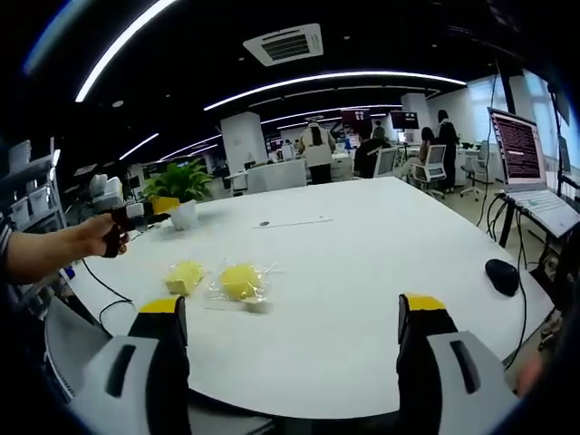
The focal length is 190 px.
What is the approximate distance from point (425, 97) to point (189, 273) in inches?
256.82

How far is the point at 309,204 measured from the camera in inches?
32.62

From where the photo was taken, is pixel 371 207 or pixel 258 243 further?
pixel 371 207

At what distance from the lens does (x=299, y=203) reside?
867 millimetres

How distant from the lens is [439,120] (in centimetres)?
219.0

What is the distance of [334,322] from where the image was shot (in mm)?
252

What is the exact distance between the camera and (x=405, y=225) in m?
0.48

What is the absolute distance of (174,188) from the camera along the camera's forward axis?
738mm

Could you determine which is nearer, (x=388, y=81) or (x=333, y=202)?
(x=333, y=202)

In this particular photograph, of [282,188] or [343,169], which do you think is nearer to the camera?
[282,188]

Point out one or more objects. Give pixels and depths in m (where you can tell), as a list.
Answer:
- white pot (183, 215): 0.794 m
- black mouse (502, 275)
- cable (109, 288)
- rounder block (240, 281): 0.333 m
- white table (362, 272): 0.348 m
- squarer block (183, 275): 0.368 m

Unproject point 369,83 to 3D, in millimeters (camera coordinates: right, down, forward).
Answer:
(2069, -3495, 3930)

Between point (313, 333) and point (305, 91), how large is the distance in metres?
5.32

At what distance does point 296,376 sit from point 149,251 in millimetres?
766

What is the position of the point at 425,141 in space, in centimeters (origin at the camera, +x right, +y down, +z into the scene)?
(196.1, -106.5, 215.5)

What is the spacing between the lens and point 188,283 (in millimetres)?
369

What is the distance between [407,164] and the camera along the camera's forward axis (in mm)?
2583

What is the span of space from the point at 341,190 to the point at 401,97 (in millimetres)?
5866
